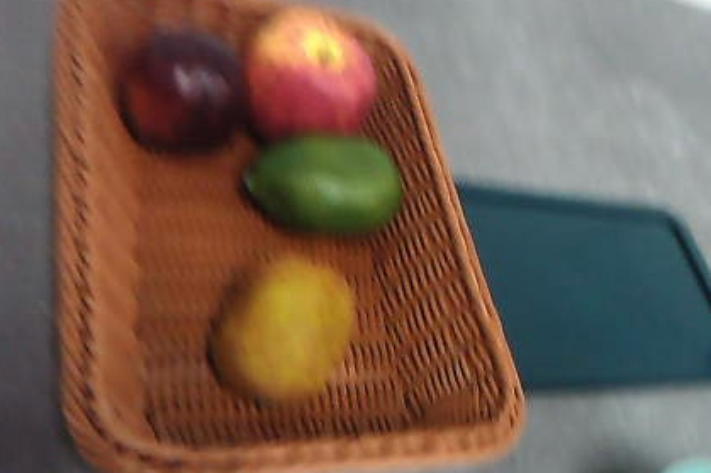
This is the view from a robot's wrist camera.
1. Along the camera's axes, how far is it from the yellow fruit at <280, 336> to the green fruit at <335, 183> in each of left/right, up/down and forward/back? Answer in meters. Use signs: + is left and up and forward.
[-0.014, 0.078, 0.059]
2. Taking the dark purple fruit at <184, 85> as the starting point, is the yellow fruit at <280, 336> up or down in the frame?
down
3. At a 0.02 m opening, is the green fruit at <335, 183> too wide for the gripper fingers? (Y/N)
Y.
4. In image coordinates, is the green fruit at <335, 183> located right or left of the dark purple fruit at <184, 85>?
right
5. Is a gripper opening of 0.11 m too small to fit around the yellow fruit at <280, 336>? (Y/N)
N.
